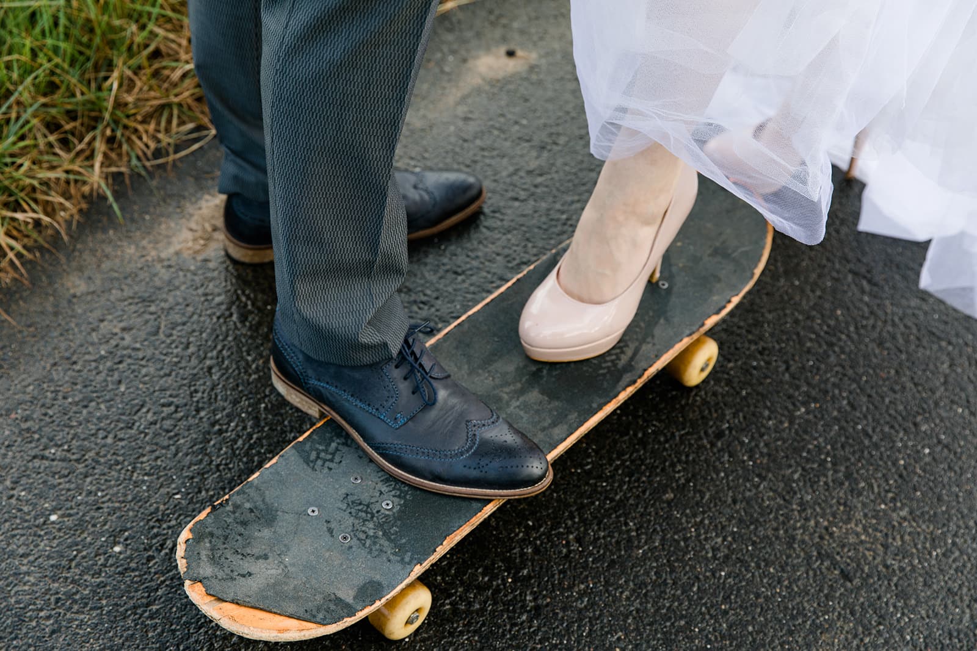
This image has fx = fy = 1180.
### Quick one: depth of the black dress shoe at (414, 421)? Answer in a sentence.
The distance between the lens and the black dress shoe at (414, 421) is 1.10 m.

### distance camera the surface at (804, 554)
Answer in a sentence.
The picture puts the surface at (804, 554) at a depth of 1.18 m.

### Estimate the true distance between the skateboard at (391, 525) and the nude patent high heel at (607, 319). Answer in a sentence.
The distance separating the skateboard at (391, 525) and the nude patent high heel at (607, 319) is roughly 0.31 m.

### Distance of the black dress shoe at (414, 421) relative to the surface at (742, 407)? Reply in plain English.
Straight-line distance, the surface at (742, 407) to the black dress shoe at (414, 421): 0.40 m.

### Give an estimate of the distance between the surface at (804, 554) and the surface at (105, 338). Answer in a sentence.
The straight-line distance between the surface at (804, 554) and the surface at (105, 338) is 0.79 m.

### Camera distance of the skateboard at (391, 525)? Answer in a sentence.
The z-distance from the camera to the skateboard at (391, 525) is 1.07 m.

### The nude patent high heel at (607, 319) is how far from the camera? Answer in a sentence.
The range from the camera to the nude patent high heel at (607, 319) is 1.20 m.

